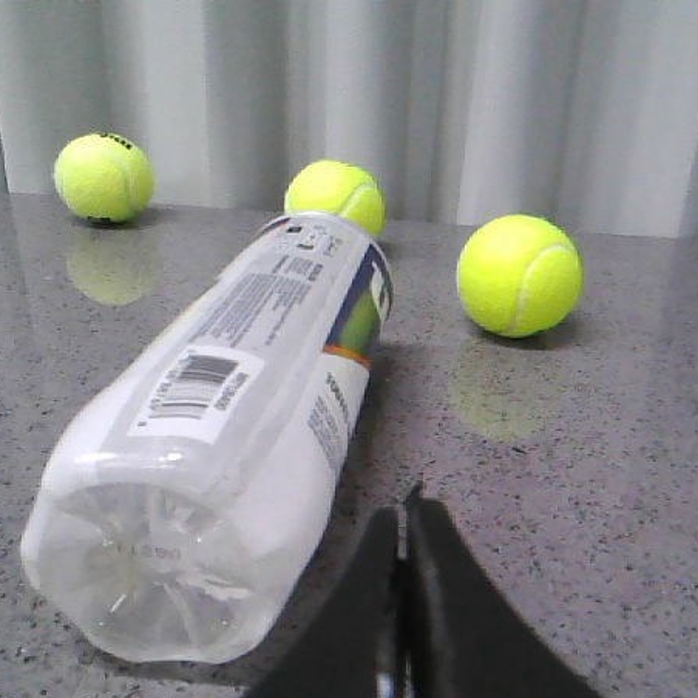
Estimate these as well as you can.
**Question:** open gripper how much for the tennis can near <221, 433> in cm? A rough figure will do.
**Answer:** about 7 cm

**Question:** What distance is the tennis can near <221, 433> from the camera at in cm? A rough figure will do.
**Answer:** about 18 cm

